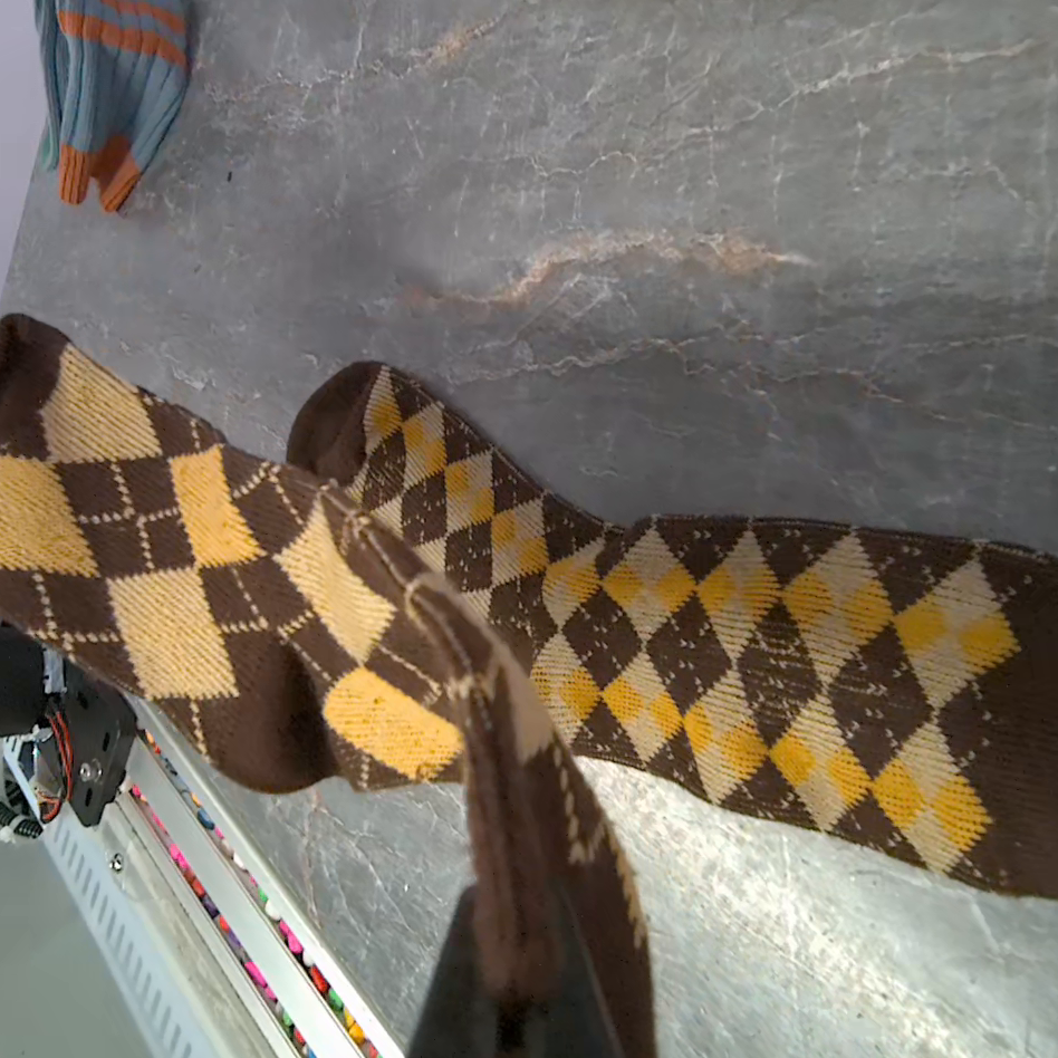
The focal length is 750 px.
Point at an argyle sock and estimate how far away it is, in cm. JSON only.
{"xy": [900, 691], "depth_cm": 18.7}
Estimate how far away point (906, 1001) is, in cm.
19.0
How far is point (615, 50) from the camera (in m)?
0.260
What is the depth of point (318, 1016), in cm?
31.9
